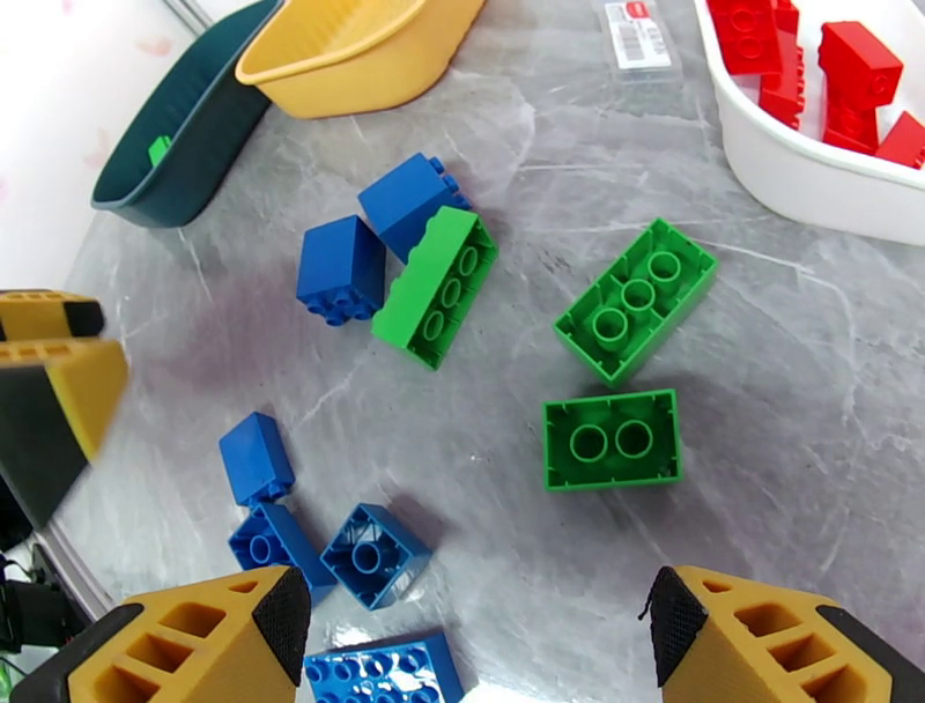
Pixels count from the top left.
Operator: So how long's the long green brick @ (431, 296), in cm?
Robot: about 6.3 centimeters
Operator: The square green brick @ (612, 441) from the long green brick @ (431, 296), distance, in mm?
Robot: about 88 millimeters
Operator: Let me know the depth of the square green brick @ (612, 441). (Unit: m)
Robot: about 0.166 meters
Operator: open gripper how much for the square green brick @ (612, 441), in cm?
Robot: about 3.1 centimeters
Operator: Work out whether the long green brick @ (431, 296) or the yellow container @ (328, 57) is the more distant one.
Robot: the yellow container
